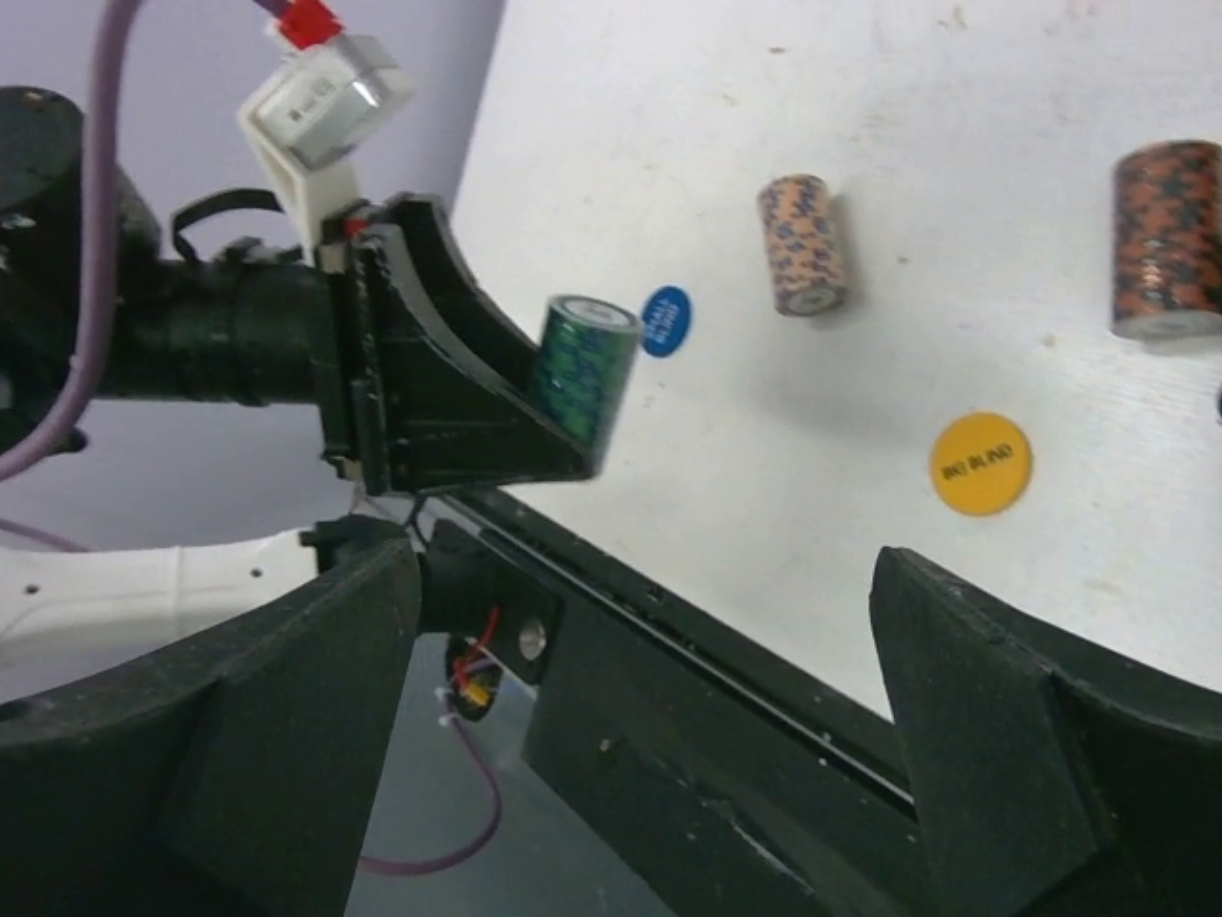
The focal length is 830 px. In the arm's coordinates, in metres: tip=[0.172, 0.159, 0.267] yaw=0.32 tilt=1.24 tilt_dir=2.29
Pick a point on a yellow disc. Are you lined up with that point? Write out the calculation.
Yellow disc: pixel (978, 453)
Spot straight below the gripper: (1150, 587)
Error right in the image ≈ -0.067 m
Error up in the image ≈ 0.063 m
Image right, in the arm's axes = (cos(yaw), sin(yaw)) = (cos(0.32), sin(0.32)) = (0.949, 0.315)
Image up, in the arm's axes = (-sin(yaw), cos(yaw)) = (-0.315, 0.949)
Move = error right × image right + error up × image up = -0.067 × (0.949, 0.315) + 0.063 × (-0.315, 0.949) = (-0.083, 0.039) m
New position = tip + move = (0.172, 0.159) + (-0.083, 0.039) = (0.089, 0.198) m
Length of the move = √((-0.083)² + 0.039²) = 0.092 m
Lined up (within 0.02 m)? 0.092 ≥ 0.02, so no
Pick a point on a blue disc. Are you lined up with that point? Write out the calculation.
Blue disc: pixel (669, 310)
Spot straight below the gripper: (1150, 587)
Error right in the image ≈ -0.277 m
Error up in the image ≈ 0.191 m
Image right, in the arm's axes = (cos(yaw), sin(yaw)) = (cos(0.32), sin(0.32)) = (0.949, 0.315)
Image up, in the arm's axes = (-sin(yaw), cos(yaw)) = (-0.315, 0.949)
Move = error right × image right + error up × image up = -0.277 × (0.949, 0.315) + 0.191 × (-0.315, 0.949) = (-0.323, 0.094) m
New position = tip + move = (0.172, 0.159) + (-0.323, 0.094) = (-0.151, 0.253) m
Length of the move = √((-0.323)² + 0.094²) = 0.336 m
Lined up (within 0.02 m)? 0.336 ≥ 0.02, so no
